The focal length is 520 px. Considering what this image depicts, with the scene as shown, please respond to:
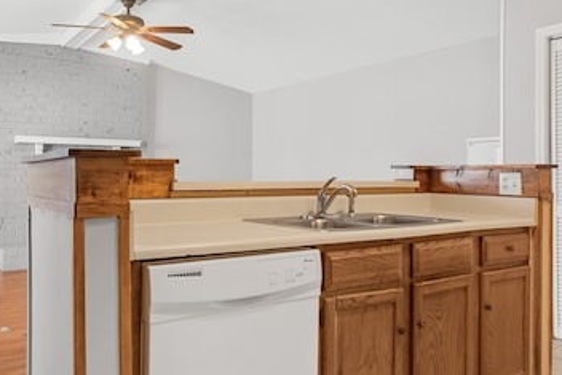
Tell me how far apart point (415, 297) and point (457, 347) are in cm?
37

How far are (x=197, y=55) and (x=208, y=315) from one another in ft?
20.1

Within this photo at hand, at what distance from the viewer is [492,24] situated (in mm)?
4914

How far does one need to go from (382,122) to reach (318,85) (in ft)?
4.51

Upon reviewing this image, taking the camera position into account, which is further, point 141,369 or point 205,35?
point 205,35

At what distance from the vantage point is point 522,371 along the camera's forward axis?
8.71 ft

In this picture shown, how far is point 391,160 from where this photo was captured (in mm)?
6234

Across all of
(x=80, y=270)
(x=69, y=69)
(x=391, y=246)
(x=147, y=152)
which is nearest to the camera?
(x=80, y=270)

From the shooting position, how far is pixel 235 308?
62.9 inches

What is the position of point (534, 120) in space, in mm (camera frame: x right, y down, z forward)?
(1732, -475, 3748)

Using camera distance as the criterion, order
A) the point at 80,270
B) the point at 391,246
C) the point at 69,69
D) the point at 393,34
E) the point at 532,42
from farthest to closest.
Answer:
the point at 69,69 > the point at 393,34 > the point at 532,42 > the point at 391,246 > the point at 80,270

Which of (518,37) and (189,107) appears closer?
(518,37)

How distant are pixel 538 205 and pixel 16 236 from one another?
5.46 meters

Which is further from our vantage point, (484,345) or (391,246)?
(484,345)

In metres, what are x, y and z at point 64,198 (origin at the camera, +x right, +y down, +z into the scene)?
(-0.61, 0.03, 1.40)

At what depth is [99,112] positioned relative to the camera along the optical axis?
22.4 ft

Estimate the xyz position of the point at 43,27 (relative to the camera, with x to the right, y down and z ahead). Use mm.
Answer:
(-2760, -1855, 5670)

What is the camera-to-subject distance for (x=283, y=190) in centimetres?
240

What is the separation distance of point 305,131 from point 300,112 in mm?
320

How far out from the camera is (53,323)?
1.57m

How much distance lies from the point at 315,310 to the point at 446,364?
31.3 inches

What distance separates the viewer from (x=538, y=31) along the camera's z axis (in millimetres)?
3668

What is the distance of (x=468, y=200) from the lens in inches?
114
